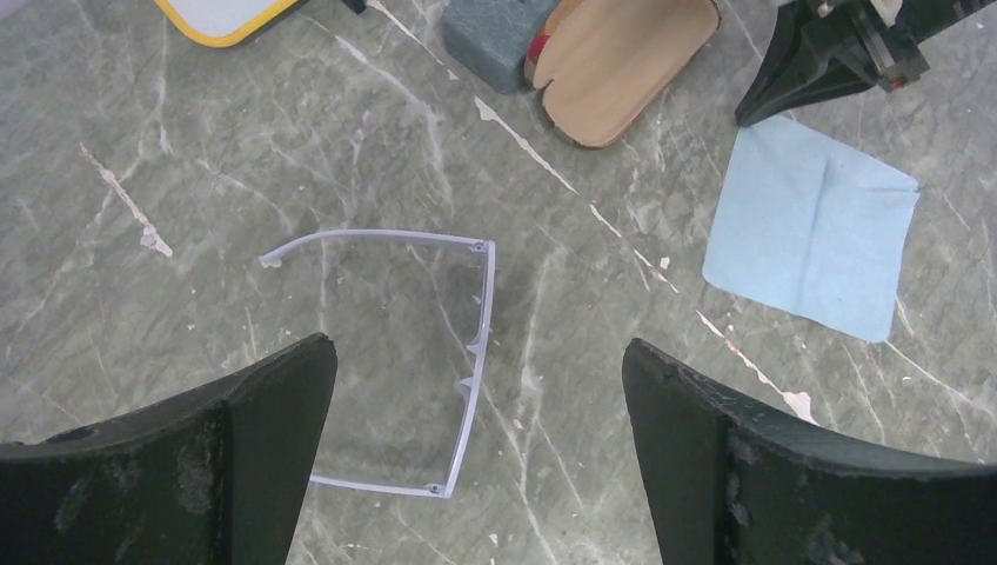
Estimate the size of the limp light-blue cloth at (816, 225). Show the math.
Physical span ≈ 13.2 cm
Edges: (722, 192), (900, 255)
Apparent span = √((900 - 722)² + (255 - 192)²) = 189 px
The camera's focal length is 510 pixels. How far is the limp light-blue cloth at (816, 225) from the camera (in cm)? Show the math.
Depth = focal length · physical span / apparent span = 510 · 13.2 / 189 = 35.6 cm
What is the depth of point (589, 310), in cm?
33.3
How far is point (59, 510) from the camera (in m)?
0.056
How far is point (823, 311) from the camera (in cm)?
34.0
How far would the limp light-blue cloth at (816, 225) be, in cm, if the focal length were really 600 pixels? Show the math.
Depth = focal length · physical span / apparent span = 600 · 13.2 / 189 = 41.9 cm
